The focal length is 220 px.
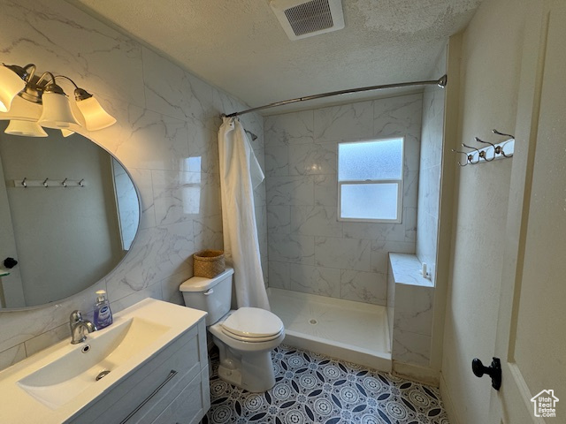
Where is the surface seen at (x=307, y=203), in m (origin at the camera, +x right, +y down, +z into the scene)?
(0.29, -0.10, 2.66)

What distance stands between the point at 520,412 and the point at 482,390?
691mm

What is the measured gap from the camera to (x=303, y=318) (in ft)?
8.07

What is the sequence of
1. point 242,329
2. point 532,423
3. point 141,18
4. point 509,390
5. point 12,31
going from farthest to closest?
point 242,329, point 141,18, point 12,31, point 509,390, point 532,423

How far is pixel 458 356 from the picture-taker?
1.29 m

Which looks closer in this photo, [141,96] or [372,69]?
[141,96]

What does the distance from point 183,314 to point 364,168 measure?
215cm

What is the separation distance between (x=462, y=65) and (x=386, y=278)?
1915mm

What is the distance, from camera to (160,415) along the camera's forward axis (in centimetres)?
104

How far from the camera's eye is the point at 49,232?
1016 millimetres

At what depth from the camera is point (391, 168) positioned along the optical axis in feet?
7.65

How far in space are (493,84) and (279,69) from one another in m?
1.29

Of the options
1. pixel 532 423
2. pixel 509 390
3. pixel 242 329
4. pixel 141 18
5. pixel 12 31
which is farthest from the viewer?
pixel 242 329

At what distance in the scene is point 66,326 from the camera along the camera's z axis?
1.07 metres

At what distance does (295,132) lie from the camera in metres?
2.61

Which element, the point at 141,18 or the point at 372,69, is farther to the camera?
the point at 372,69

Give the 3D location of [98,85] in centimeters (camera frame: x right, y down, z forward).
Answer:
(-96, -66, 117)

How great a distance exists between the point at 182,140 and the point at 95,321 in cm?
120

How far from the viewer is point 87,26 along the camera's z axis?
3.65ft

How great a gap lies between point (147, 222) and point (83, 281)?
427mm

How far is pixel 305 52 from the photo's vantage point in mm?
1469

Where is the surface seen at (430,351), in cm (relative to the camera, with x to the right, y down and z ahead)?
(108, 103, 165)
